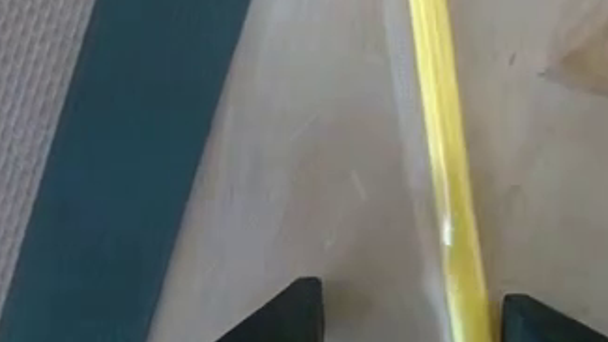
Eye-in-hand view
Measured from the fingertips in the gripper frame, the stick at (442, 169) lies 0 inches right, 1 inch up and 0 inches forward.
